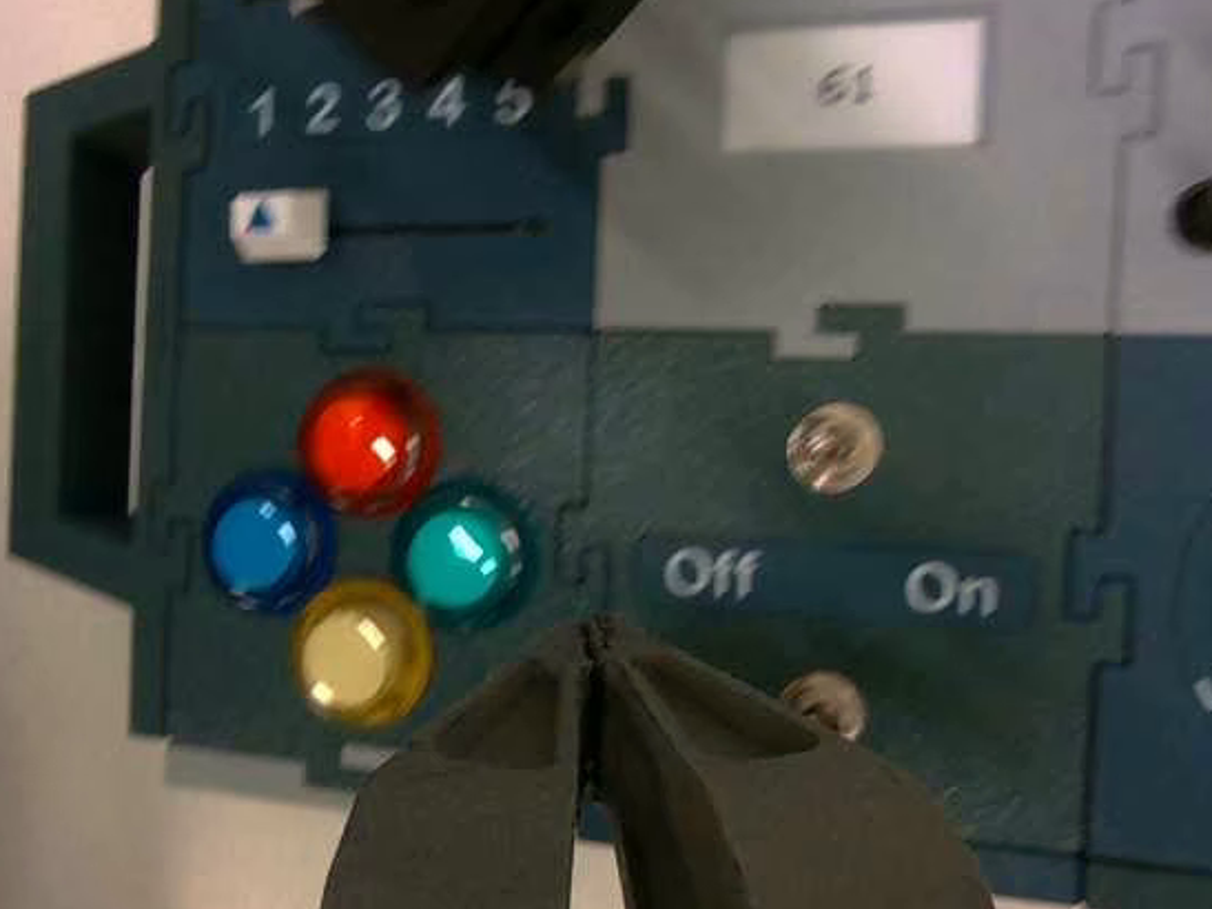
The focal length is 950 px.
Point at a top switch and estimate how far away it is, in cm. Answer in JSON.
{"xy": [836, 446], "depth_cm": 18.9}
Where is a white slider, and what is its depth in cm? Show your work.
Location: (275, 222)
Edges: (229, 227), (329, 227)
Span in the image = 329 - 229 = 100 px
Actual span ≈ 2.1 cm
Distance = focal length · actual span / span in the image = 950 · 2.1 / 100 = 19.9 cm
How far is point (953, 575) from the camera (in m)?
0.184
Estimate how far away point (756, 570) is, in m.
0.193
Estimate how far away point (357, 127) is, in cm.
21.5
